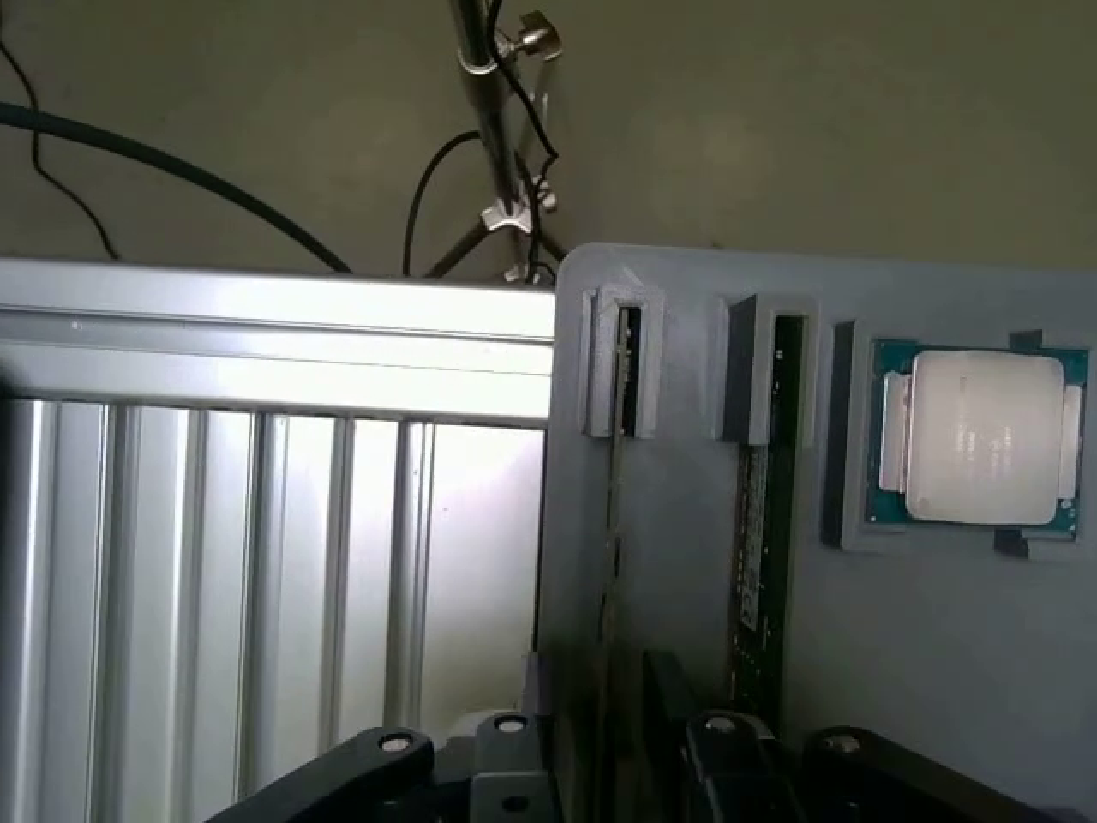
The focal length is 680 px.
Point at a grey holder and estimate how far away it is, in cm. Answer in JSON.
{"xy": [688, 547], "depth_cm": 17.7}
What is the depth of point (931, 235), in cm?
102.8
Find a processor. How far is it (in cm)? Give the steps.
Location: (983, 434)
Edges: (869, 430), (1081, 444)
Size in the image = √((1081 - 869)² + (444 - 430)²) = 212 px
True size ≈ 5.2 cm
Depth = focal length · true size / size in the image = 680 · 5.2 / 212 = 16.7 cm
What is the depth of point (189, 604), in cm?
18.2
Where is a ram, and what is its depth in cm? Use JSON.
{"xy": [612, 516], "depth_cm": 17.4}
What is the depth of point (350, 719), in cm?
18.3
